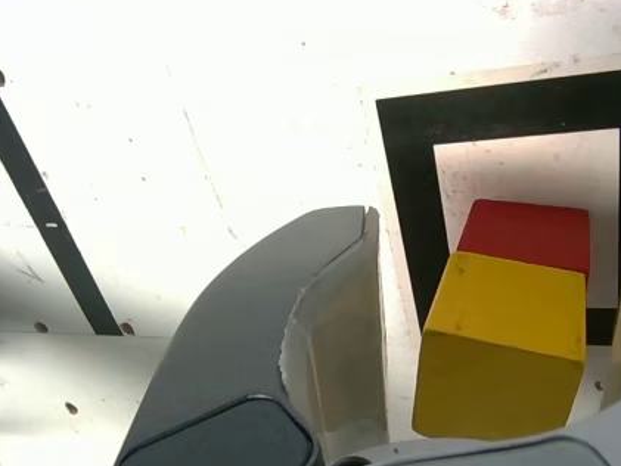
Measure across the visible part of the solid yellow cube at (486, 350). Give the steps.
Actual size ~ 4.0 cm
Edge pixels: (422, 340), (582, 365)
Size in the image = sqrt((582 - 422)**2 + (365 - 340)**2) = 162 px
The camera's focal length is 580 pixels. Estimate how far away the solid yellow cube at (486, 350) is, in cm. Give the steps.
Distance = focal length * actual size / size in the image = 580 * 4.0 / 162 = 14.3 cm
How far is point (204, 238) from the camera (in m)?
0.259
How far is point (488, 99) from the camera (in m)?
0.191
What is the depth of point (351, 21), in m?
0.190
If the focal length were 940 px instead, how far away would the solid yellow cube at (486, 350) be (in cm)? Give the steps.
Distance = focal length * actual size / size in the image = 940 * 4.0 / 162 = 23.2 cm
